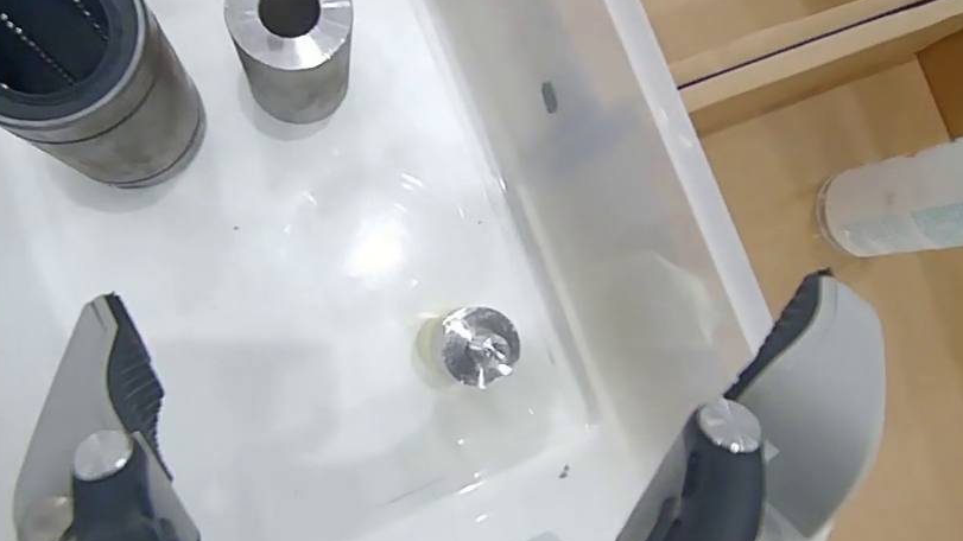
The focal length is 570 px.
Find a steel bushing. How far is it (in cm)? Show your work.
Position in the image: (291, 33)
Endpoints: (230, 37), (350, 37)
Size in the image = 350 - 230 = 120 px
Real size ≈ 3.5 cm
Depth = focal length * real size / size in the image = 570 * 3.5 / 120 = 16.6 cm
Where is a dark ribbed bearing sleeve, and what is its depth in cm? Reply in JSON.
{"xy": [64, 59], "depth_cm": 17.8}
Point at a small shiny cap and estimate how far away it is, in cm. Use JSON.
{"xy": [472, 349], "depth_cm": 17.4}
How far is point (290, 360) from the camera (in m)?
0.210
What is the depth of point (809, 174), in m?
0.248
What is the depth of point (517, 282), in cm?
22.6
